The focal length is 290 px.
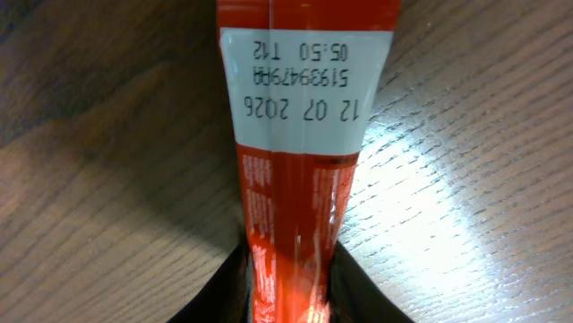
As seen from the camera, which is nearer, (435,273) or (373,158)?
(373,158)

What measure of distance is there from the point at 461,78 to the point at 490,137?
0.065 ft

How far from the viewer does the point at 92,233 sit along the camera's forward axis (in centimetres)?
9.2

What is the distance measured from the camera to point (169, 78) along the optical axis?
0.067m

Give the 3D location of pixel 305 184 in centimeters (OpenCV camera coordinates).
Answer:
(0.5, 0.5, 6.6)

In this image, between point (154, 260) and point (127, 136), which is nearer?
point (127, 136)

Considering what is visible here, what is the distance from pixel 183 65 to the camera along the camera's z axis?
65 millimetres

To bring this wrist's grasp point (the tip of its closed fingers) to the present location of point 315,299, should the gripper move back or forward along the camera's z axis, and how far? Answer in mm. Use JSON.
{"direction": "back", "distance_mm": 18}

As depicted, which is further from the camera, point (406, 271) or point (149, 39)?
point (406, 271)

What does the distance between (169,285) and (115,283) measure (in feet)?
0.064

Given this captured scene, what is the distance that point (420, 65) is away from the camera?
0.215 ft

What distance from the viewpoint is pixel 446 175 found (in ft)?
0.267

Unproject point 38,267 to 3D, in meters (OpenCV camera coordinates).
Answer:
(-0.085, 0.037, 0.100)

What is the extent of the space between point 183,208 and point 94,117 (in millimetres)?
34

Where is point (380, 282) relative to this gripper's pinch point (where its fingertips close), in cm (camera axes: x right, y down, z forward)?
(3.6, 0.9, 1.0)

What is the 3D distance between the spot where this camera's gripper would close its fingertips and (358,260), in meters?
0.026

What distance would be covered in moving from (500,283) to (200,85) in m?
0.124

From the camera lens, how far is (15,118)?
2.82 inches

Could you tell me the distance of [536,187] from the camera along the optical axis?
8.4 cm

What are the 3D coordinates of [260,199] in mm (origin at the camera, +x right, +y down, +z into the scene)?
(-6, 9, 70)

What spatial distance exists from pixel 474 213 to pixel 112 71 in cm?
10.7

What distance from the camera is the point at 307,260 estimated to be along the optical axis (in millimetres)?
73

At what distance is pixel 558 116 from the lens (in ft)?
0.238

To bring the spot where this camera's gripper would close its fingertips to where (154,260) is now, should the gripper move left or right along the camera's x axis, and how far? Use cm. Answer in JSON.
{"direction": "left", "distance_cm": 4.4}
